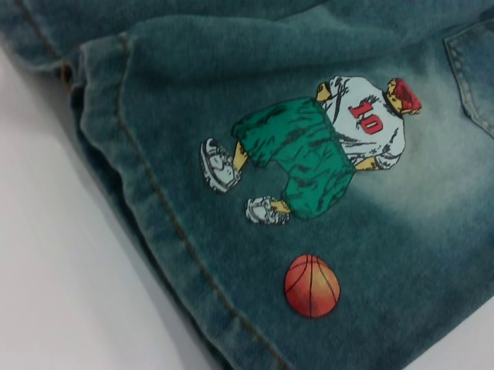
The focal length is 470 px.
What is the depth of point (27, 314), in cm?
15.3
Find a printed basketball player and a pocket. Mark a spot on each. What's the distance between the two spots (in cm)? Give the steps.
Printed basketball player: at (342, 132), depth: about 24.6 cm
Pocket: at (471, 48), depth: about 34.8 cm
Offset across the image: about 13.7 cm
Depth offset = 34.8 - 24.6 = 10.2 cm
Distance = sqrt(offset across the image^2 + depth offset^2) = sqrt(13.7^2 + 10.2^2) = 17.1 cm
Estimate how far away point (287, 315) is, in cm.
19.3
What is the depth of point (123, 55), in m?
0.179
